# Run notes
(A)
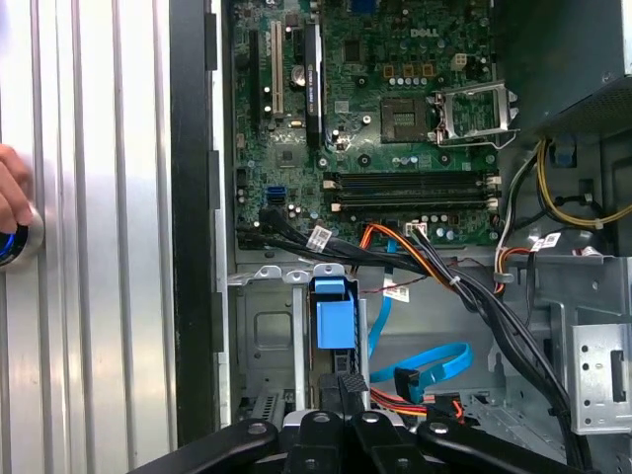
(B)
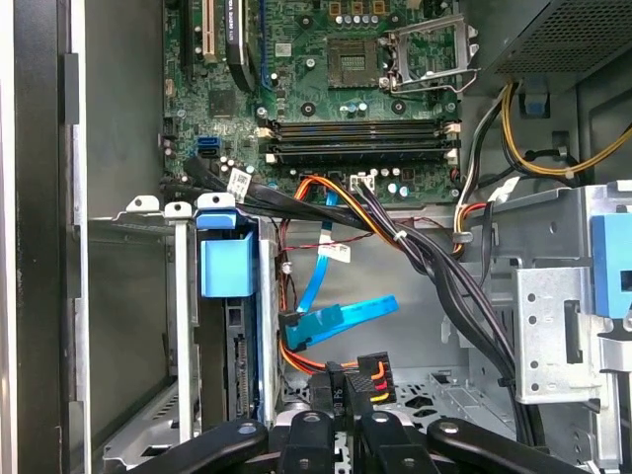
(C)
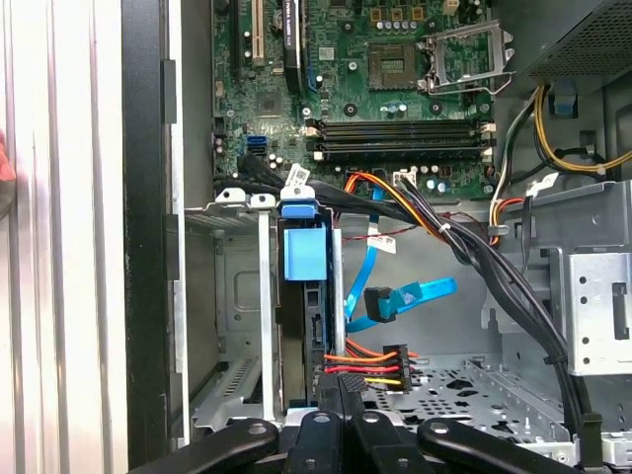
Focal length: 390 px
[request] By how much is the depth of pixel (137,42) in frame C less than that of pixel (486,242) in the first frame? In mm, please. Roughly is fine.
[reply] 180 mm
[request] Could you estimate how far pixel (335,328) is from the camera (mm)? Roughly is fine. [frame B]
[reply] 226 mm
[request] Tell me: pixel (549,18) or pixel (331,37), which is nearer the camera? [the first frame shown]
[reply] Pixel (549,18)
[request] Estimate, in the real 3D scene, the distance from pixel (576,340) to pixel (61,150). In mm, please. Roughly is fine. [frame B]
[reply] 242 mm
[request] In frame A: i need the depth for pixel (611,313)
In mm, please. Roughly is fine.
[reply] 230 mm
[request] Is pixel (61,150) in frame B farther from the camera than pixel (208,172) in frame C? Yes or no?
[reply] No
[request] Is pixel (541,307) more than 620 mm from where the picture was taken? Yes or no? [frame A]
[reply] No
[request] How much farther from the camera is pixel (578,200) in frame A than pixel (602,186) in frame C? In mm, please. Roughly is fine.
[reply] 167 mm
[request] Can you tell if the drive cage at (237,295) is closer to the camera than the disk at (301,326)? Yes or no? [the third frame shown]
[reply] No
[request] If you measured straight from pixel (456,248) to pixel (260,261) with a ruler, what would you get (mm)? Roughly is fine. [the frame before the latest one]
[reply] 176 mm
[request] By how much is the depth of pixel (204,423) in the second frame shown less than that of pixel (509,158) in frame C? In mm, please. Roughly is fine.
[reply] 158 mm
